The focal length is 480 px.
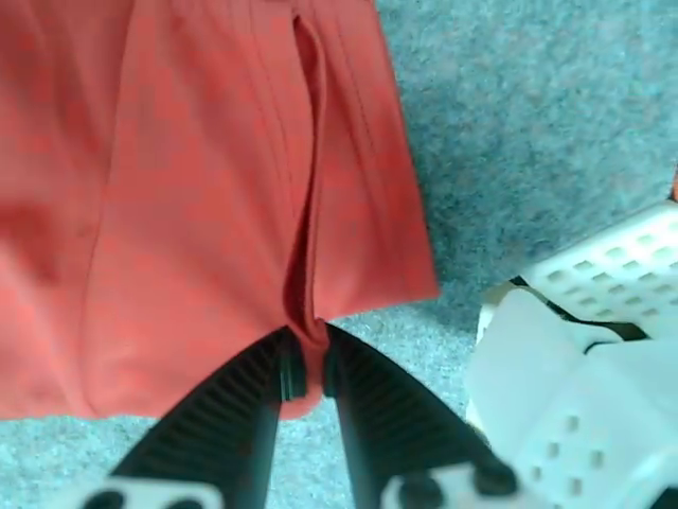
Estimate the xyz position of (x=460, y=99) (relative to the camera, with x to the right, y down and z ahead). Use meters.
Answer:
(0.041, -0.052, 0.161)

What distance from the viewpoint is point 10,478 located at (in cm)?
22.9

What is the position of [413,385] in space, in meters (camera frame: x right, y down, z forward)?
(0.016, 0.028, 0.103)

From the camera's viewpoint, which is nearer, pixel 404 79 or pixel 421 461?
pixel 421 461

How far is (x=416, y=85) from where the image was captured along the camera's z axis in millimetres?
159

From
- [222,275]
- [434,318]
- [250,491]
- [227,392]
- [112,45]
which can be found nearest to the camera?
[250,491]

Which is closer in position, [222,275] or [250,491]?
[250,491]

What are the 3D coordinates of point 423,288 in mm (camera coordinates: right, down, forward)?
(33, 13, 185)

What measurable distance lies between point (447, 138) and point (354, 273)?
0.187 feet

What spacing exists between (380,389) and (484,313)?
9.6cm

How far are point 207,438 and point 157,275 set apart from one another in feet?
0.309

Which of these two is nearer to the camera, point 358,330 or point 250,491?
point 250,491

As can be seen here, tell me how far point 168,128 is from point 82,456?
0.544ft

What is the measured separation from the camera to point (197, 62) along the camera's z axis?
0.146 meters

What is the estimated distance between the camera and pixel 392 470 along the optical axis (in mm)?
81

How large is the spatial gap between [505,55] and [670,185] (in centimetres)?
7.8

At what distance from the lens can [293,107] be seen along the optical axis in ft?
0.484

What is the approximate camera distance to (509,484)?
0.241 feet

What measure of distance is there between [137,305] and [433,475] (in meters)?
0.133

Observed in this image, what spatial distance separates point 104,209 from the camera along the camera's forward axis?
162 mm

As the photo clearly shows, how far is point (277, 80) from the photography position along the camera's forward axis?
14.6 cm

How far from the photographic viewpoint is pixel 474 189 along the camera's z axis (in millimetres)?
173

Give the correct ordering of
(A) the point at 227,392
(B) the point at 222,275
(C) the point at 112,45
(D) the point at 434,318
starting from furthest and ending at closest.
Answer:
(D) the point at 434,318 > (B) the point at 222,275 > (C) the point at 112,45 > (A) the point at 227,392
